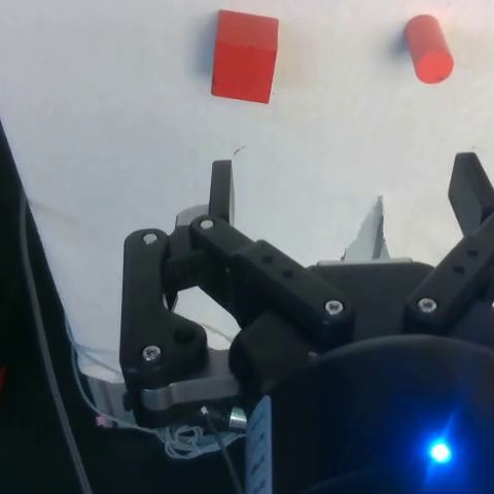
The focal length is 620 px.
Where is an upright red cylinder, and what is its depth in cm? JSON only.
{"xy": [428, 48], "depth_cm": 47.9}
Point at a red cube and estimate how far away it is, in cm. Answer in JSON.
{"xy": [245, 69], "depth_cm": 49.8}
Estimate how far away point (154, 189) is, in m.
0.66
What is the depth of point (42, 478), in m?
0.97
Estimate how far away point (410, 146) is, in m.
0.61
